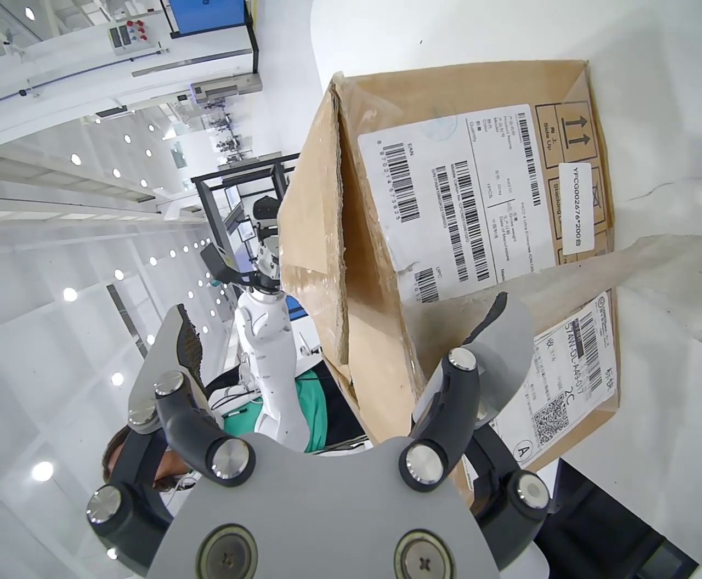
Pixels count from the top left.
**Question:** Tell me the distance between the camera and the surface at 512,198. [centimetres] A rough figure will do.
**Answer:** 14 cm

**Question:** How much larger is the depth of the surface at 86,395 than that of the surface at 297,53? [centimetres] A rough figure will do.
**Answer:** 119 cm

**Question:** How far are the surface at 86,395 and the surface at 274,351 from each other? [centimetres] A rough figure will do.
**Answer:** 460 cm

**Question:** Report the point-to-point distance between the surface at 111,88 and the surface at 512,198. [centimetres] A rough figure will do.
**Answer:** 458 cm

